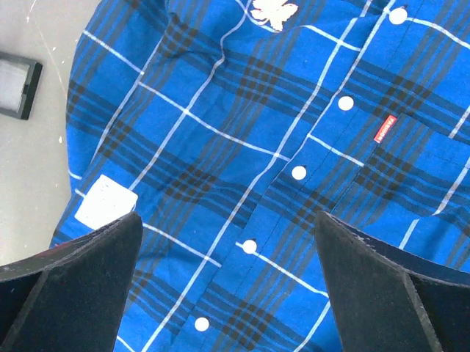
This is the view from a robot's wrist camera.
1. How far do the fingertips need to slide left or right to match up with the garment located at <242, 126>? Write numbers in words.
right: twelve millimetres
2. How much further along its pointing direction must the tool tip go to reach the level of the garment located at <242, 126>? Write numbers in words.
one hundred forty millimetres
